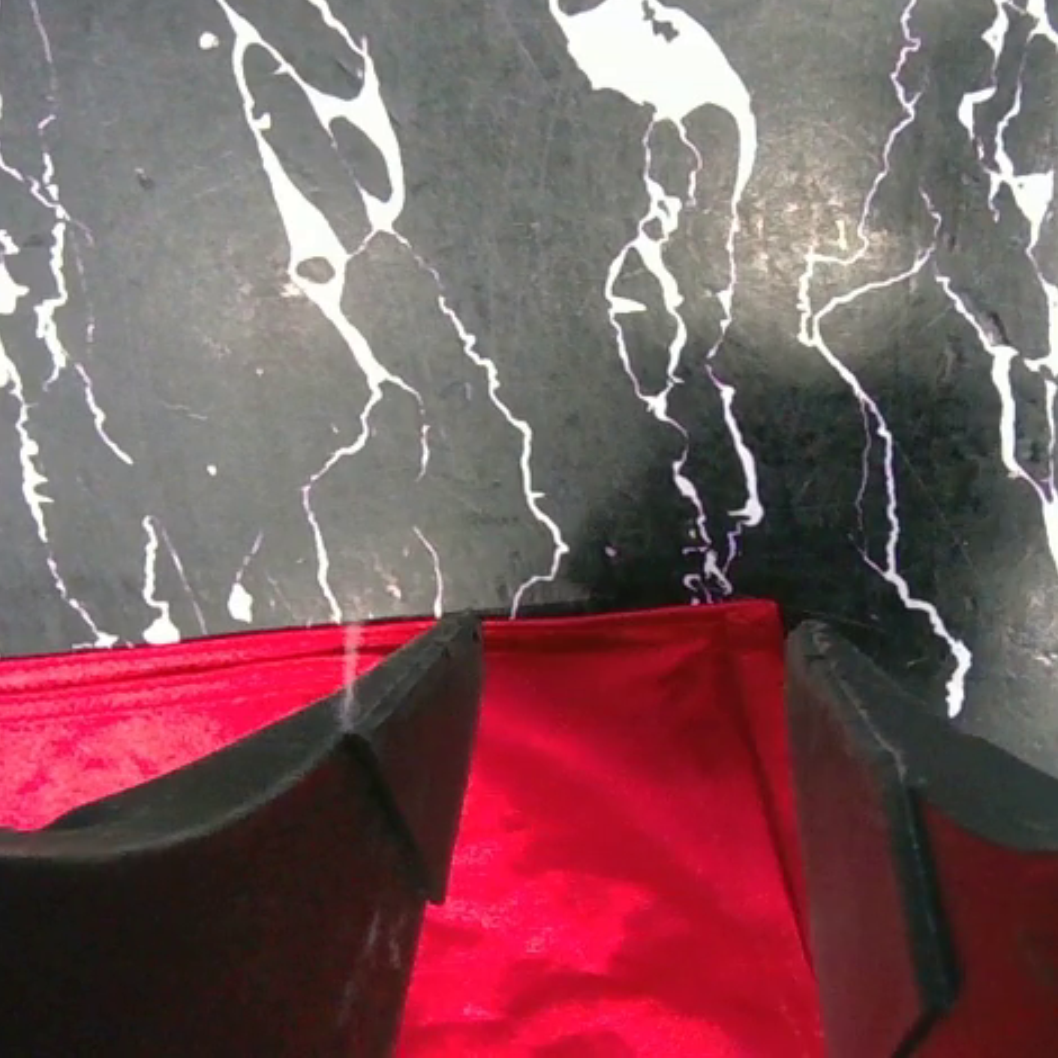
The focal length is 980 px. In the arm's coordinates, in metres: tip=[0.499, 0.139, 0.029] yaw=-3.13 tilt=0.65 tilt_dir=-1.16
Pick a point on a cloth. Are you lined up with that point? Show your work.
Cloth: at (613, 935)
Where the gripper would land if lowered straight down: (647, 617)
Offset right in the picture ~ -0.007 m
Offset up in the picture ~ -0.063 m
Picture right, in the arm's axes = (cos(yaw), sin(yaw)) = (cos(-3.13), sin(-3.13)) = (-1.000, -0.012)
Picture up, in the arm's axes = (-sin(yaw), cos(yaw)) = (0.012, -1.000)
Move = offset right * picture right + offset up * picture up = -0.007 * (-1.000, -0.012) + (-0.063) * (0.012, -1.000) = (0.006, 0.063) m
Goal = tip + move = (0.499, 0.139) + (0.006, 0.063) = (0.505, 0.202) m
Distance to move = sqrt(0.006**2 + 0.063**2) = 0.063 m
Lined up (within 0.02 m)? 0.063 >= 0.02, so no
